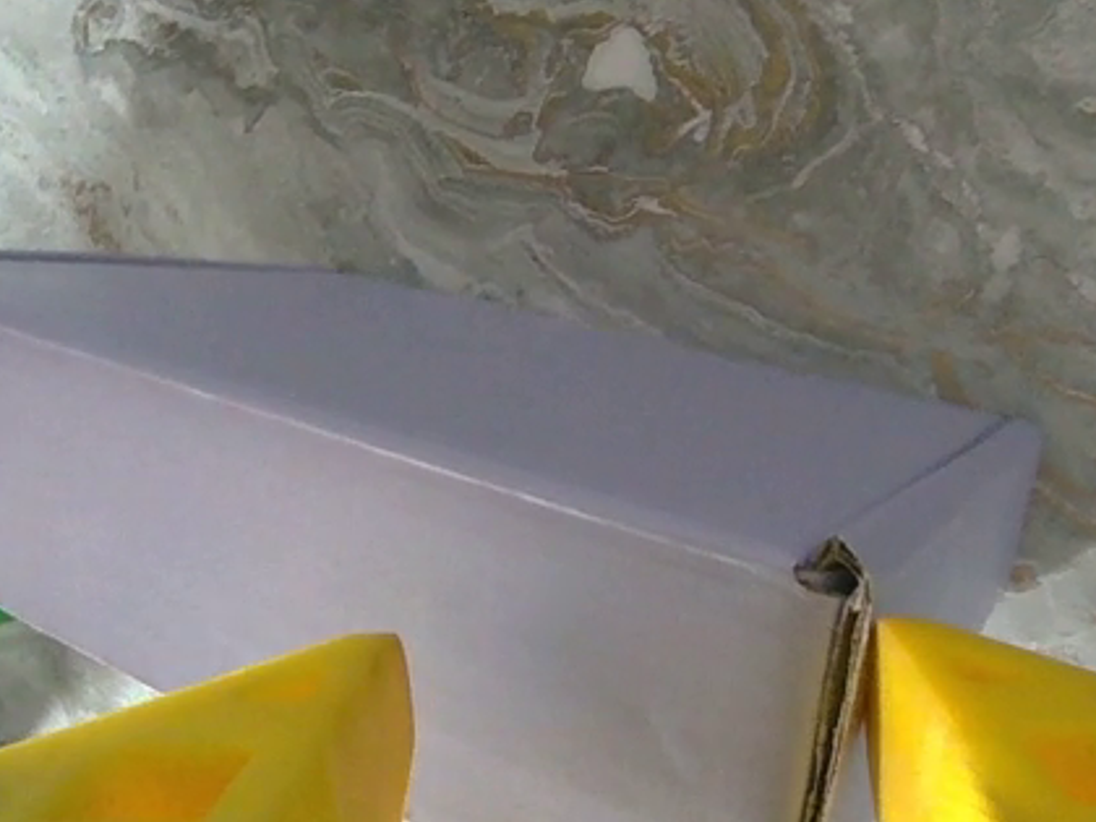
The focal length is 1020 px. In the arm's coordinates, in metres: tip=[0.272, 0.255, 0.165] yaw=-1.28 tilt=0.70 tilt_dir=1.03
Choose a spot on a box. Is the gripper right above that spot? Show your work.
Box: pixel (632, 549)
Spot straight below the gripper: (668, 655)
Offset right in the picture ≈ -0.003 m
Offset up in the picture ≈ 0.009 m
Picture right, in the arm's axes = (cos(yaw), sin(yaw)) = (cos(-1.28), sin(-1.28)) = (0.287, -0.958)
Picture up, in the arm's axes = (-sin(yaw), cos(yaw)) = (0.958, 0.287)
Move = offset right · picture right + offset up · picture up = -0.003 · (0.287, -0.958) + 0.009 · (0.958, 0.287) = (0.008, 0.005) m
Target = tip + move = (0.272, 0.255) + (0.008, 0.005) = (0.280, 0.260) m
Distance to move = √(0.008² + 0.005²) = 0.009 m
Lined up (within 0.02 m)? 0.009 < 0.02, so yes
